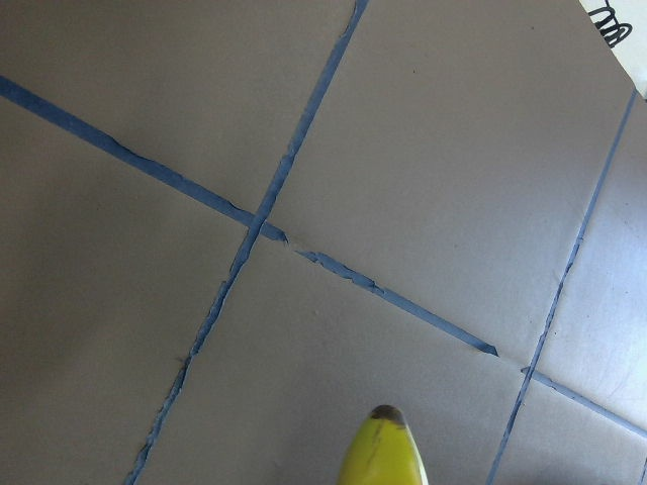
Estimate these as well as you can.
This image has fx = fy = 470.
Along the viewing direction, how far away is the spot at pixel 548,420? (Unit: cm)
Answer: Approx. 58.6 centimeters.
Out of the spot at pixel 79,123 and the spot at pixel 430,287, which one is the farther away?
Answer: The spot at pixel 430,287.
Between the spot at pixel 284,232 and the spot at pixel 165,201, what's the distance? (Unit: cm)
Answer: Approx. 9.2 centimeters.
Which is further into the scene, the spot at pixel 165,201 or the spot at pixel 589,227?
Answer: The spot at pixel 589,227.
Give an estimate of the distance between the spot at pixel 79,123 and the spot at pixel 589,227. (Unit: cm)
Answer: Approx. 57.5 centimeters.
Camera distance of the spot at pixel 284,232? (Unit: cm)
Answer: Approx. 36.2 centimeters.
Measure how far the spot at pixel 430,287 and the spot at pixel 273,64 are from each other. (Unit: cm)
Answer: Approx. 24.7 centimeters.
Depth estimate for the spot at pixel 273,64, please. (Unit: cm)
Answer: Approx. 34.3 centimeters.
